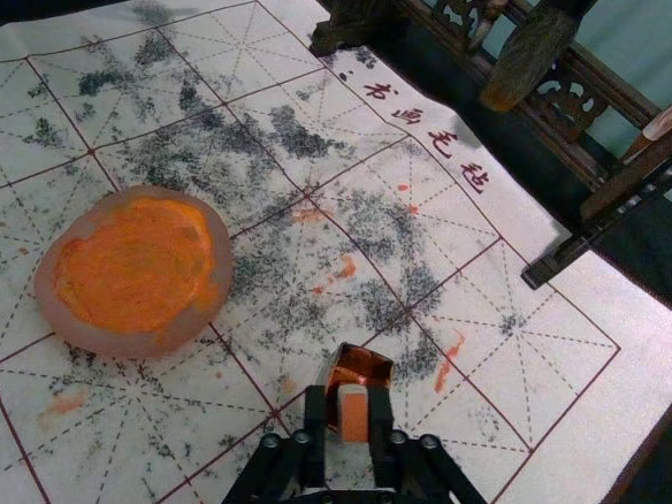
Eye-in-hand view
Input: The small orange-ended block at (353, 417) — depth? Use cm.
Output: Approximately 14.8 centimetres.
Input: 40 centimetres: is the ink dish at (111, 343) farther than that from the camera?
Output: No.
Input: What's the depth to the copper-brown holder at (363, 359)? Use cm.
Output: Approximately 20.6 centimetres.
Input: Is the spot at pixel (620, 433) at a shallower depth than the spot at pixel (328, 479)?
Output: No.
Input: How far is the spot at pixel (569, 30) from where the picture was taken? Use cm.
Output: Approximately 24.5 centimetres.
